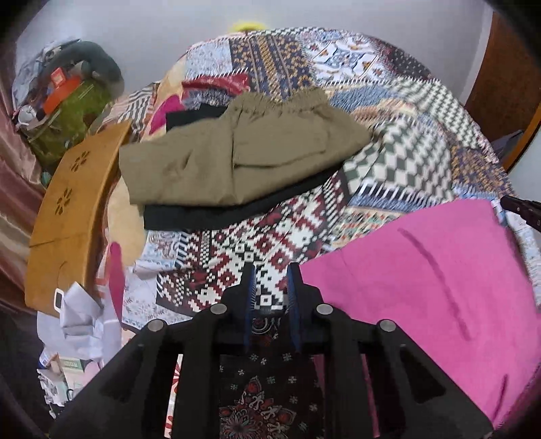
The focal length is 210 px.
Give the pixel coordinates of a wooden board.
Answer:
[68, 216]

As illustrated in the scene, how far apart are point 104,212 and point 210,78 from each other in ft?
1.194

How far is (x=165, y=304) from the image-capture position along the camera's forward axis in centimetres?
19.7

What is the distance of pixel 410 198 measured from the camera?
18.2 centimetres

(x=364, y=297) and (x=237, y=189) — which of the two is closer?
(x=364, y=297)

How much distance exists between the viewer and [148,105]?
547 millimetres

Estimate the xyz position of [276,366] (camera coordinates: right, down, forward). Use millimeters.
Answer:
(3, 107, 122)

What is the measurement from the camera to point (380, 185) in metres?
0.174

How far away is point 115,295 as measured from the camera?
19.4 cm

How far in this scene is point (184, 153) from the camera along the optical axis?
0.887 ft

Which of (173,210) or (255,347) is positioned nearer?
(255,347)

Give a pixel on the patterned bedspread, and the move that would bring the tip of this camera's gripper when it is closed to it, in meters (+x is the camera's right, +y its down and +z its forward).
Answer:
(237, 257), offset (-0.037, 0.008, 0.089)

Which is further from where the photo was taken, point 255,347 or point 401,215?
point 401,215

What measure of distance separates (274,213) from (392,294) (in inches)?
6.37

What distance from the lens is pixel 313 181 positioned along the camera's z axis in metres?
0.246

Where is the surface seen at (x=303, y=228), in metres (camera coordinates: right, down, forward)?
(0.031, 0.010, 0.198)

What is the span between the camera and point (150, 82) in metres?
0.995

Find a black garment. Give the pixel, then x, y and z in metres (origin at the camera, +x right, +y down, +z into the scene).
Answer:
(216, 216), at (-0.068, -0.001, 0.255)

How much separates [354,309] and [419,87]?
0.521 m

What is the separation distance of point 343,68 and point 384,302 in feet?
1.674
